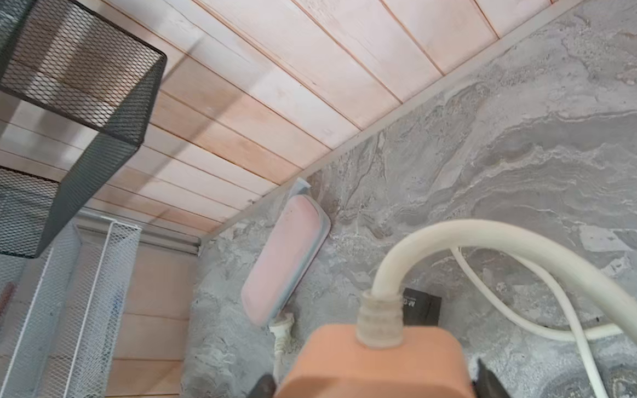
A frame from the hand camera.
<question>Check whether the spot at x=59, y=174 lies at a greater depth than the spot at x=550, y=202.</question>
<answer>yes</answer>
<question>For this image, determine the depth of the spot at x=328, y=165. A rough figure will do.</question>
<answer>56 cm</answer>
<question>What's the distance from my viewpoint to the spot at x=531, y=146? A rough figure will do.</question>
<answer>32 cm</answer>
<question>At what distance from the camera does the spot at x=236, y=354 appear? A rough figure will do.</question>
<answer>60 cm</answer>
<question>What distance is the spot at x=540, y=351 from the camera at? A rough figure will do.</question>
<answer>27 cm</answer>
